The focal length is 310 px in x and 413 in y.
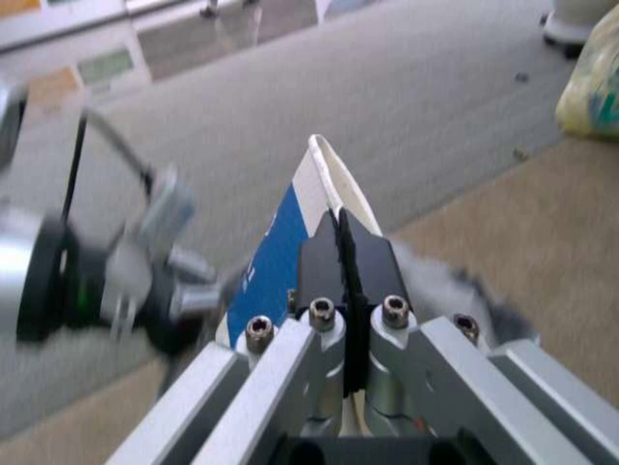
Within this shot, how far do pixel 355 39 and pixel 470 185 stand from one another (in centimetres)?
139.5

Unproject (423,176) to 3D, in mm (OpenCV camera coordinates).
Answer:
(340, -125, 936)

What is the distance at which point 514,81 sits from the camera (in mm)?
1222

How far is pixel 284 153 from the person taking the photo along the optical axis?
1176mm

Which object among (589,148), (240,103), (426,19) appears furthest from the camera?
(426,19)

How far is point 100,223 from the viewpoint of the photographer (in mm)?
1079

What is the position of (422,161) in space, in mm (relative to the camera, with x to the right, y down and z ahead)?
(356, -168, 986)

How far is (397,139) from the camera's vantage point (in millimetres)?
1102

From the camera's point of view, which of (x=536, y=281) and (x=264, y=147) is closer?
(x=536, y=281)

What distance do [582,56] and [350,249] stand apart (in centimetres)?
122.8

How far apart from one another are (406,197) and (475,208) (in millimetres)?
178

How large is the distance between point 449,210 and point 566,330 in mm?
327

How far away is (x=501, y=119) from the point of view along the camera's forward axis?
1.06 meters

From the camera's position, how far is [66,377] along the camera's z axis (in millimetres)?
654

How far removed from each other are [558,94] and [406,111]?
51.5 cm

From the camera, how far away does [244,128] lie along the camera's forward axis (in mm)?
1381

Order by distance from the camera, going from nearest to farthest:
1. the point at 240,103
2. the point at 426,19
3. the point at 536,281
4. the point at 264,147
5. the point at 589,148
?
1. the point at 536,281
2. the point at 589,148
3. the point at 264,147
4. the point at 240,103
5. the point at 426,19

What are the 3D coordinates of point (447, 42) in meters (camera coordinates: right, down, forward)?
(0.735, -0.759, 1.660)

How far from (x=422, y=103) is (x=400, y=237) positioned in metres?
0.65

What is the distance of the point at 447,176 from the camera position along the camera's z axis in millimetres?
912

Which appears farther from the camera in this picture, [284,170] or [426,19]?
[426,19]

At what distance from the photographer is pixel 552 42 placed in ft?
4.57

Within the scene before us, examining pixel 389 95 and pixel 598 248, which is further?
pixel 389 95
